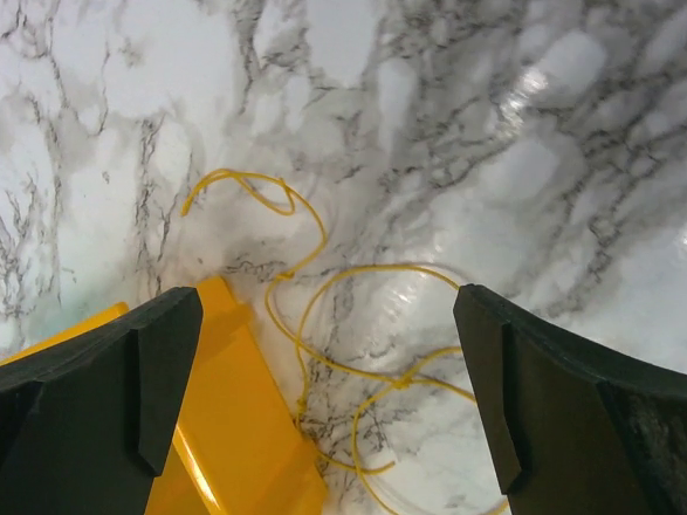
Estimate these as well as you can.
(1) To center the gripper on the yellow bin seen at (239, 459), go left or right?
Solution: Left.
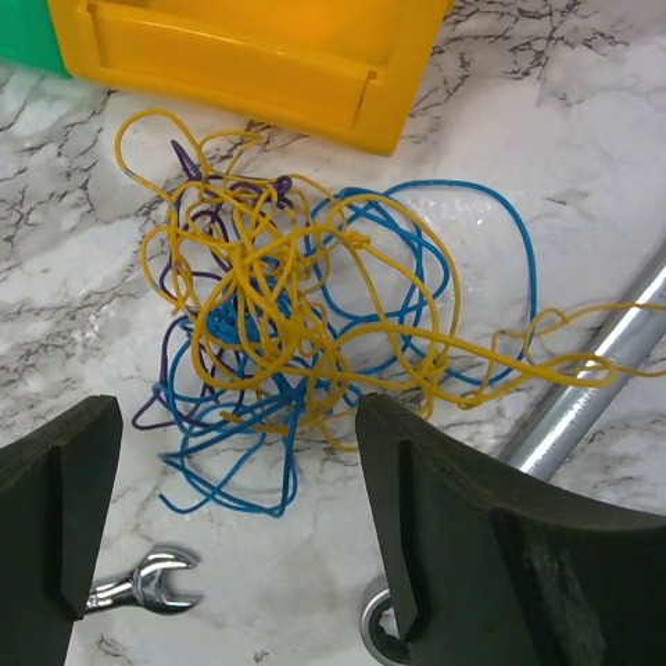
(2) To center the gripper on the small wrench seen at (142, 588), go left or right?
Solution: Left.
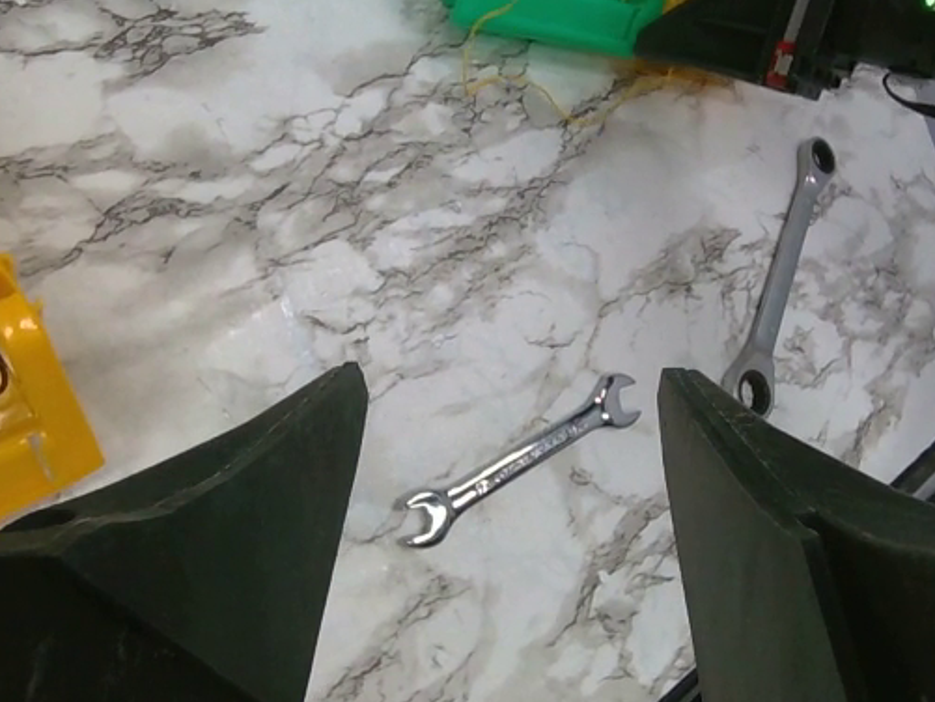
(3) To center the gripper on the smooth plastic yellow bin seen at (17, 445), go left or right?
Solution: Left.
